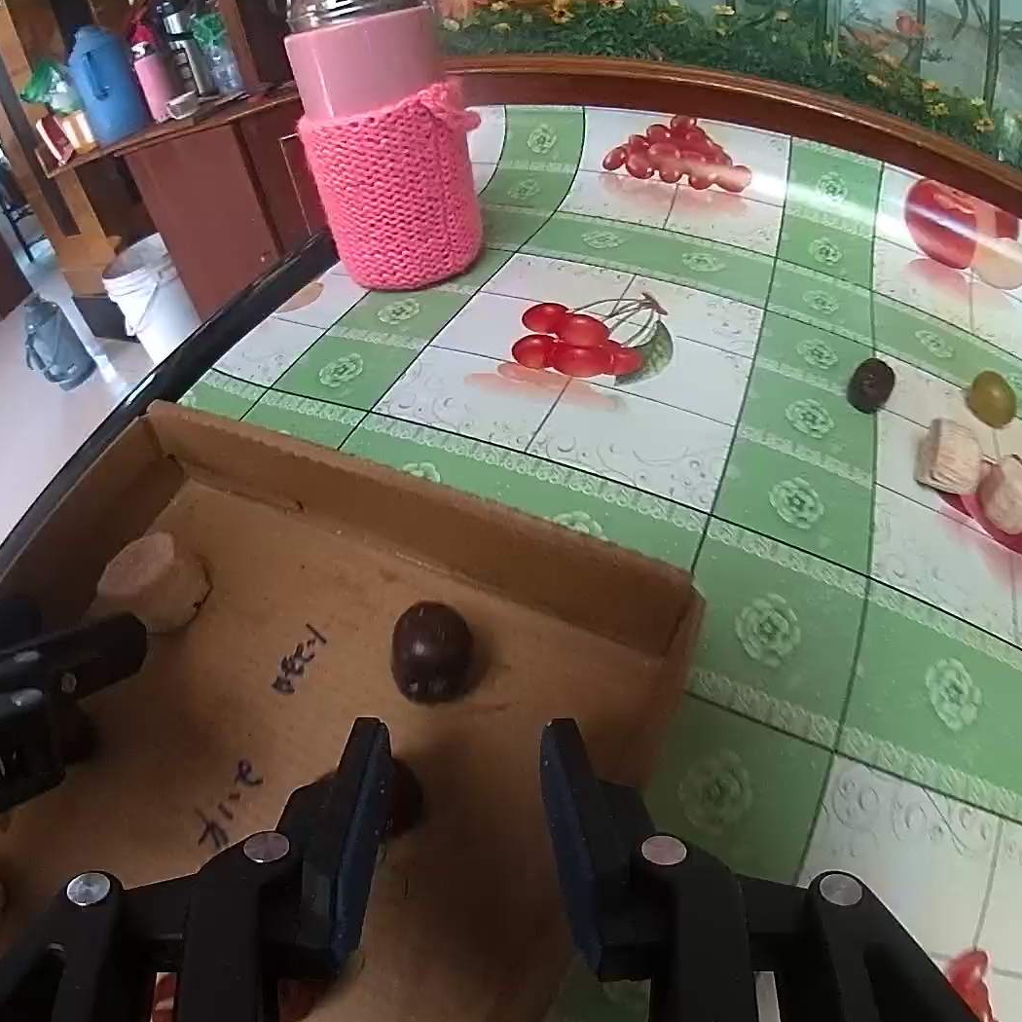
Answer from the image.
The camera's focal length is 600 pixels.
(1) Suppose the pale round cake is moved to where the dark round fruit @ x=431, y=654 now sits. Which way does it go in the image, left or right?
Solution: right
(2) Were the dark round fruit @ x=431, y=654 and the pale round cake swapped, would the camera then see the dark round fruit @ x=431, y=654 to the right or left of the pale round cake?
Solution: left
